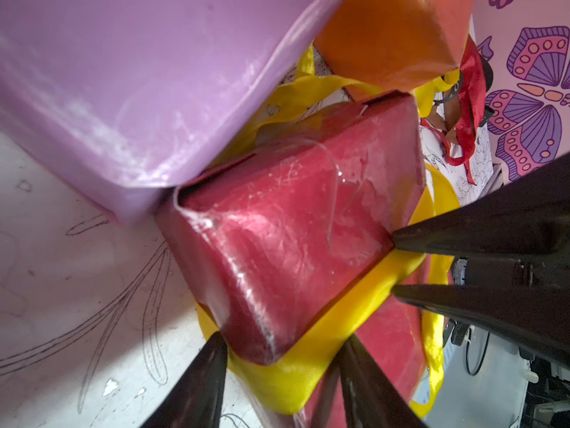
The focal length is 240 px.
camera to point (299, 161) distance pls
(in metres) The camera is 0.081 metres from point (299, 161).
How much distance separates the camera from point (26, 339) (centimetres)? That's 9.4 centimetres.
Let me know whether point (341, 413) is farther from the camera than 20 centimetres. no
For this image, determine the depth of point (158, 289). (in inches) Depth: 4.8 inches.
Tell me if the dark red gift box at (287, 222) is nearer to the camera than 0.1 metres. yes
